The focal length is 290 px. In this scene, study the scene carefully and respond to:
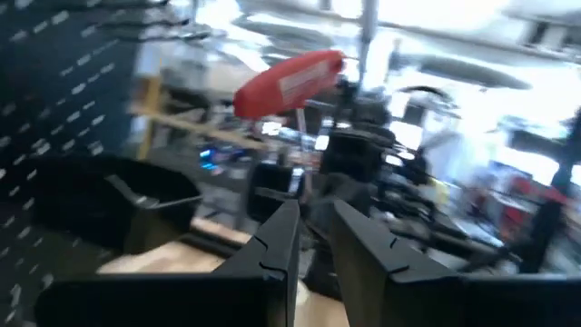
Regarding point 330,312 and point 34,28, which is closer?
point 34,28

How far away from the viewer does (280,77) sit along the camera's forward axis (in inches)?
6.15

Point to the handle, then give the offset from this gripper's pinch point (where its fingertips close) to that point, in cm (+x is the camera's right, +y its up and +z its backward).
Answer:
(289, 83), offset (-1.2, 6.4, -5.0)

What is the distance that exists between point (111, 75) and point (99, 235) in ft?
0.572

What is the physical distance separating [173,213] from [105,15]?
19.8 centimetres

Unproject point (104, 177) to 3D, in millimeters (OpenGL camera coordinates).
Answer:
(-144, -8, -223)

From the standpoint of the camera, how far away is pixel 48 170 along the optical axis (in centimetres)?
23.9

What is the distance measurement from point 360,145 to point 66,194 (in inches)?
10.31

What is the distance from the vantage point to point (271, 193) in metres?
0.315

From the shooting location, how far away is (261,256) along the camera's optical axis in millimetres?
66

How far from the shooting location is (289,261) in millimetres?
65

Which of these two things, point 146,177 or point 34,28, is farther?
point 146,177

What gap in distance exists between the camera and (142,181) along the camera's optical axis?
0.309m

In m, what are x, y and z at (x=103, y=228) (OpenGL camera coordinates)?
(-0.142, -0.046, -0.219)

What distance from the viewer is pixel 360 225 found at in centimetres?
8.5

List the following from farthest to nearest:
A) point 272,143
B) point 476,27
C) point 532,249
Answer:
point 476,27, point 272,143, point 532,249

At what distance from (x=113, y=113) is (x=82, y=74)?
0.053 metres

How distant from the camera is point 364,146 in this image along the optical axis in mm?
298
